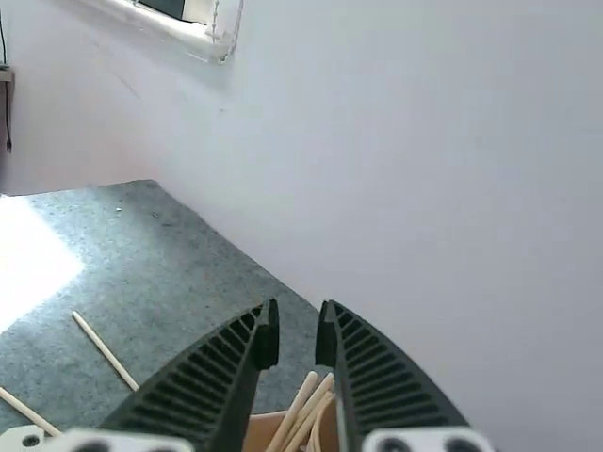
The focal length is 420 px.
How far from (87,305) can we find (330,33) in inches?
16.23

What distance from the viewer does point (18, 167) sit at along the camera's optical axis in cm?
115.3

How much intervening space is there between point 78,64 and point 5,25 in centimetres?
36.9

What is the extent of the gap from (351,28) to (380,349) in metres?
0.461

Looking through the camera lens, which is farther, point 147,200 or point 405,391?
point 147,200

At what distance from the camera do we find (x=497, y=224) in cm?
44.2

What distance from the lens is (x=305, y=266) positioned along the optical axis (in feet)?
1.992

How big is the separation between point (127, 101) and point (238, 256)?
1.309 ft

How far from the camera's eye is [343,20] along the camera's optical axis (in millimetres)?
489

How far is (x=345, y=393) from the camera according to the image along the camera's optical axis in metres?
0.090

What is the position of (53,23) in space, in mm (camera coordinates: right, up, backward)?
(-531, 425, -879)

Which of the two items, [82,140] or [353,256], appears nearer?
[353,256]

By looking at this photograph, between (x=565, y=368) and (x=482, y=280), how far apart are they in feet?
0.372

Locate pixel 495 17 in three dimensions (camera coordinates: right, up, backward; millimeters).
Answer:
(175, 198, -401)

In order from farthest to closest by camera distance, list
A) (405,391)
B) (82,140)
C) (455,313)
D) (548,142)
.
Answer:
(82,140) > (455,313) > (548,142) > (405,391)

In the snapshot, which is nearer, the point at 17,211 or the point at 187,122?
the point at 17,211

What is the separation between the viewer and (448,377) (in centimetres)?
50.1

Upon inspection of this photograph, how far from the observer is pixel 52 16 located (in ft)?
2.873

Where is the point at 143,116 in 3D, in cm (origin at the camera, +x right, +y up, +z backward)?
(-29.9, 20.1, -76.9)

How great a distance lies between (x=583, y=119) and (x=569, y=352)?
0.735 feet

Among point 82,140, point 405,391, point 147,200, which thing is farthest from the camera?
point 82,140

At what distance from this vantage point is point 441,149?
0.459 m

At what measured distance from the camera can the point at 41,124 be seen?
1014mm
